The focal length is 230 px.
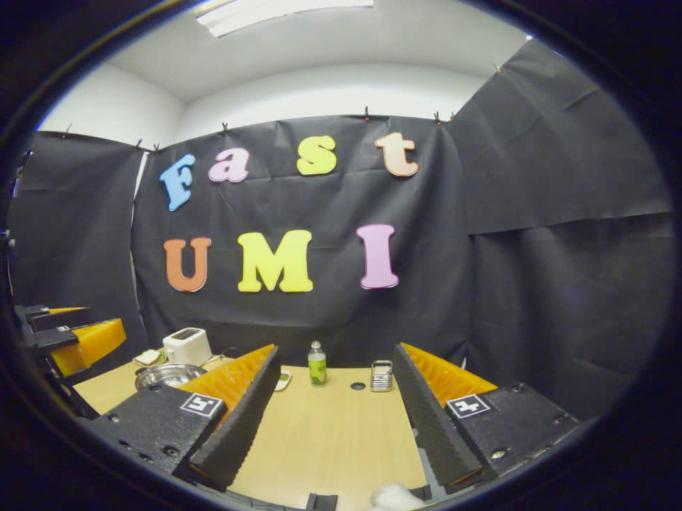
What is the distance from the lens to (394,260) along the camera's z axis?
0.946 meters

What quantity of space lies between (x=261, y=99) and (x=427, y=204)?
1.307 meters

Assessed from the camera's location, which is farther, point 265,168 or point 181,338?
point 265,168

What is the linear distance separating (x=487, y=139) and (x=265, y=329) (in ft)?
4.434

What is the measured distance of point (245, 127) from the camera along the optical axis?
104.5 centimetres

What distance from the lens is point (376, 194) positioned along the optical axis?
3.209ft

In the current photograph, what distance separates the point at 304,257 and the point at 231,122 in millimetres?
1118

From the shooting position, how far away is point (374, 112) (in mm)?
1059

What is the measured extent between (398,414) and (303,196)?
1.048m

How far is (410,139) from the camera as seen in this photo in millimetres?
988

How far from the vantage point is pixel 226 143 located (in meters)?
1.035

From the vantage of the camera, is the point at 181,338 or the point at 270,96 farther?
the point at 270,96

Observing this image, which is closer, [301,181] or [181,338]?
[181,338]

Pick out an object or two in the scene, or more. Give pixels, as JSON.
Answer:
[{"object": "pot", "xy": [169, 375]}, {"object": "small wire holder", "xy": [381, 375]}]

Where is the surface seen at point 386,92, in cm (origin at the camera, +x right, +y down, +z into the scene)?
(29.1, -117.3, 107.1)

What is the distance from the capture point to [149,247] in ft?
3.134

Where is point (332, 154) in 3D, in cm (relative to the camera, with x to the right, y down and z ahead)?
(-4.1, -56.2, 101.6)

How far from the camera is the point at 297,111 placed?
109.7 cm
